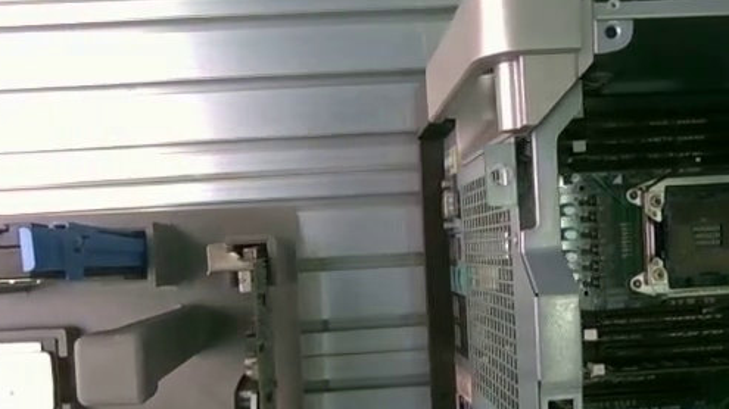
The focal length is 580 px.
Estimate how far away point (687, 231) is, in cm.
36.4
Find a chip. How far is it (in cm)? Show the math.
Pixel: (710, 231)
Edge pixels: (705, 184), (712, 285)
Apparent span = sqrt((712 - 705)^2 + (285 - 184)^2) = 101 px
Physical span: about 6.5 cm
Depth = focal length * physical span / apparent span = 580 * 6.5 / 101 = 37.3 cm
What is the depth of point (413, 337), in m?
0.381
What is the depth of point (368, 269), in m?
0.379
